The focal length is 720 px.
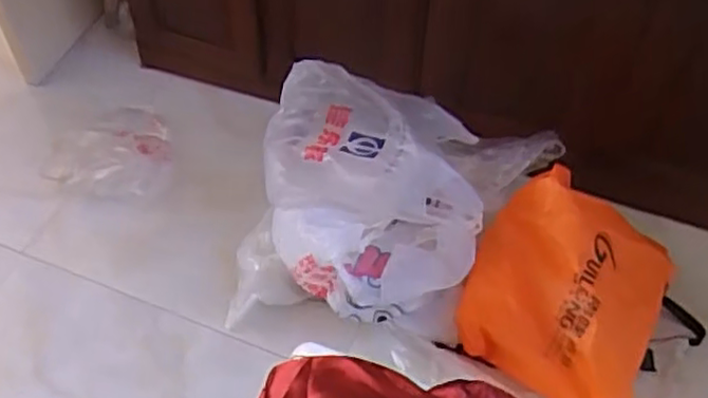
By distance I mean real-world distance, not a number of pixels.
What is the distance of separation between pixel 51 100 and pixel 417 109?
0.853 m

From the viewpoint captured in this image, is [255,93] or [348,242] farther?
[255,93]

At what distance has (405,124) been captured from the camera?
145.5cm

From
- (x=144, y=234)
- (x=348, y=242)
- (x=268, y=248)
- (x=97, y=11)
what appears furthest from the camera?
(x=97, y=11)

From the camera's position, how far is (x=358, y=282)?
132.9 centimetres

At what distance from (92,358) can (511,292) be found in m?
0.823

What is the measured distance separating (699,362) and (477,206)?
1.853 ft

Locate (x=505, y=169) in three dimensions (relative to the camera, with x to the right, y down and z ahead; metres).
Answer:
(0.294, -0.057, 1.459)

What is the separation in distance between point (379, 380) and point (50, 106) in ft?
4.563

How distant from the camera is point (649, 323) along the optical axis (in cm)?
132.1

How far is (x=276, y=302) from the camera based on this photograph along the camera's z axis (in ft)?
4.632

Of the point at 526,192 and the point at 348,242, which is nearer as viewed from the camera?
the point at 348,242

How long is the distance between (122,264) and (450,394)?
4.025 ft

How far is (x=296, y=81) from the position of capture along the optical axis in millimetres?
1457

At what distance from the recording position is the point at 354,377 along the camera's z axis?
0.518 m

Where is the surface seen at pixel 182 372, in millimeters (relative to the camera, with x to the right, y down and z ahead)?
(-337, 339, 1381)

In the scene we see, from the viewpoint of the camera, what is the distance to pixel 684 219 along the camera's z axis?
1699mm

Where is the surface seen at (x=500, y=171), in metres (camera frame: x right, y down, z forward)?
(0.282, -0.053, 1.450)

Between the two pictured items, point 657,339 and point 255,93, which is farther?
point 255,93

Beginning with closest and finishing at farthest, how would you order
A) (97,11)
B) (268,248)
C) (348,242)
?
1. (348,242)
2. (268,248)
3. (97,11)

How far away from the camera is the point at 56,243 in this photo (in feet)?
5.198

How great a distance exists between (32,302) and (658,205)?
1.391 m

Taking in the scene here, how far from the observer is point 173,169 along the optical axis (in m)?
1.610
